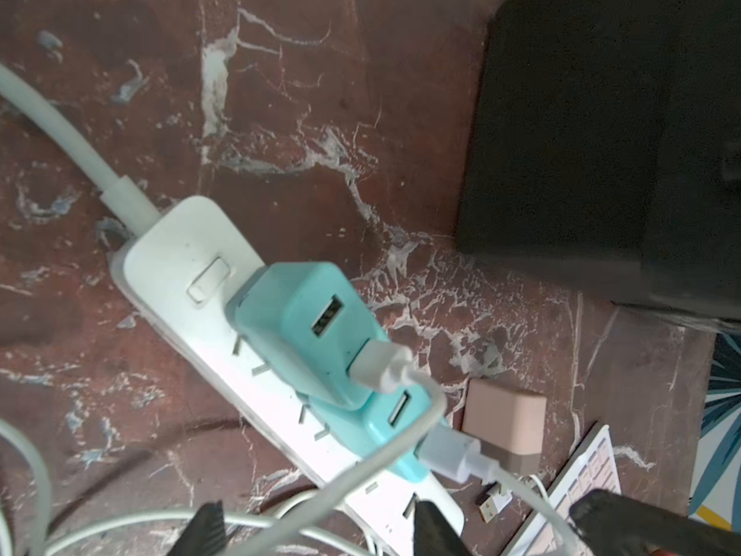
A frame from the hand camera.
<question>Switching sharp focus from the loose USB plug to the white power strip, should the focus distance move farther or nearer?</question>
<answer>Nearer</answer>
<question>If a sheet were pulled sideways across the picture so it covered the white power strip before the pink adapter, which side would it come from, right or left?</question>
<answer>Left</answer>
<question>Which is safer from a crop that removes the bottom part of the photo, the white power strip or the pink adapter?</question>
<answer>The white power strip</answer>
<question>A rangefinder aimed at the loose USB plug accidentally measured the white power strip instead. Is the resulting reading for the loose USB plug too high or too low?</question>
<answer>Too low</answer>
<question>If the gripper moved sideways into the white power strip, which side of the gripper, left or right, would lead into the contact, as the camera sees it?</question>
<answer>Left</answer>
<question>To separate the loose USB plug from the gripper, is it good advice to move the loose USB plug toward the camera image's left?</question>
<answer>No</answer>
